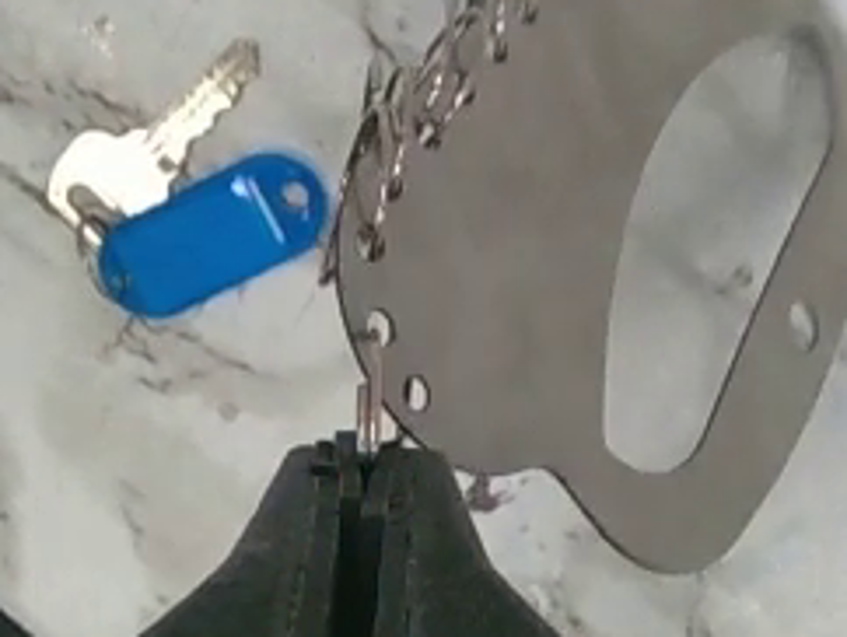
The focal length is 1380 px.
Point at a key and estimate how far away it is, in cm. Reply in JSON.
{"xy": [113, 176], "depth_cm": 27.6}
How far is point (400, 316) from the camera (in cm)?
14.4
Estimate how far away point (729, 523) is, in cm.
27.6
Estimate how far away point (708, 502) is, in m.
0.28
